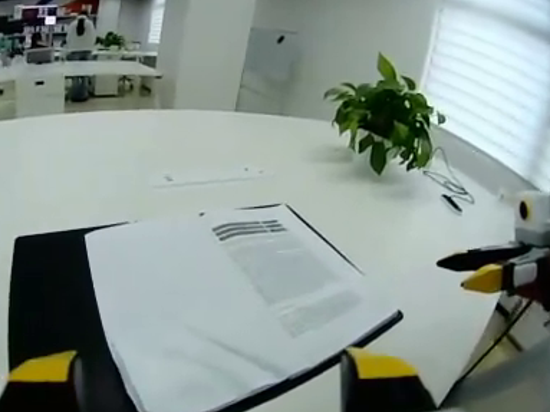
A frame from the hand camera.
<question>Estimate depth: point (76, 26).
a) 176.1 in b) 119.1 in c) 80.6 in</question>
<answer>b) 119.1 in</answer>
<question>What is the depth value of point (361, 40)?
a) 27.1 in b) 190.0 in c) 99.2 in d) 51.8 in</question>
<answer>c) 99.2 in</answer>
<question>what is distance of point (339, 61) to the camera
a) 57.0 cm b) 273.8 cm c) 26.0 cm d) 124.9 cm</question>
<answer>b) 273.8 cm</answer>
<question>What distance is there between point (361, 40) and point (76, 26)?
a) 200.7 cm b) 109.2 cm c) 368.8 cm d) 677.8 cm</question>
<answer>c) 368.8 cm</answer>
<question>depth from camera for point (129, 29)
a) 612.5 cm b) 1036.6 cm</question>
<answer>a) 612.5 cm</answer>
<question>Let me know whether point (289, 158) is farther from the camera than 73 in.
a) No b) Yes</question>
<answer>a) No</answer>
